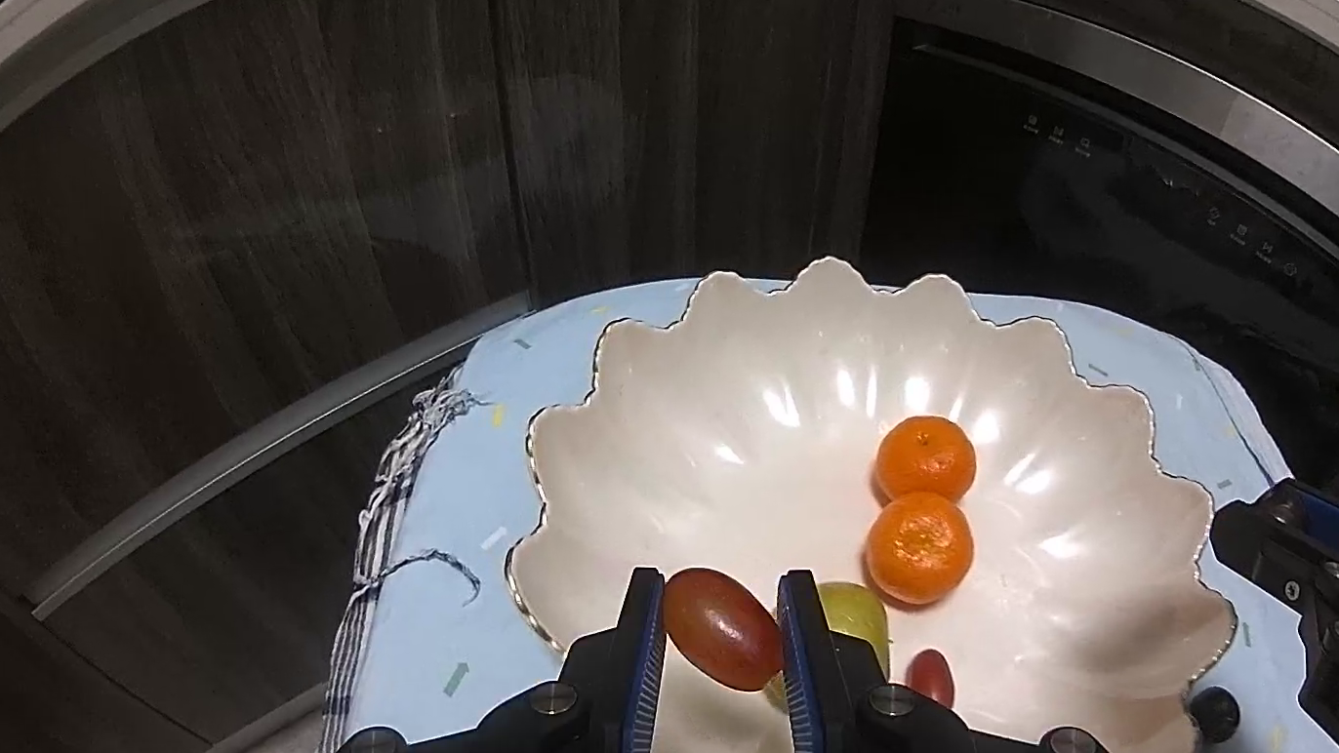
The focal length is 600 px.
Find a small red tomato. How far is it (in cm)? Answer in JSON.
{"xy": [714, 618], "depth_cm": 10.9}
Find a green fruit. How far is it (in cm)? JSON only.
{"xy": [855, 610], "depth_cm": 18.5}
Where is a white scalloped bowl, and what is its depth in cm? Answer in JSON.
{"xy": [725, 434], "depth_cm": 28.4}
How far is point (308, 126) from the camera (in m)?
0.278
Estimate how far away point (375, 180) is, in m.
0.335
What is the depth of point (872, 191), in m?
0.634
